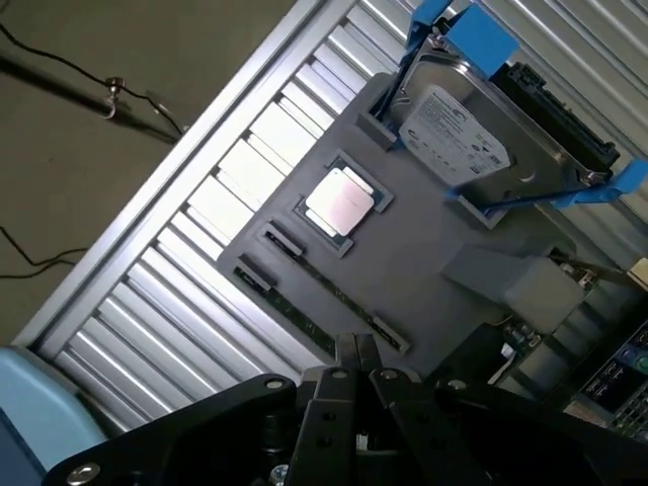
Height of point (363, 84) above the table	0.0 cm
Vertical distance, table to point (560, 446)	24.8 cm
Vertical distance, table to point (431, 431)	25.1 cm
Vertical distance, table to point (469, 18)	16.3 cm
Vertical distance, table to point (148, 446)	25.4 cm
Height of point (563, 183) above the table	14.1 cm
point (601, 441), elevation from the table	25.1 cm
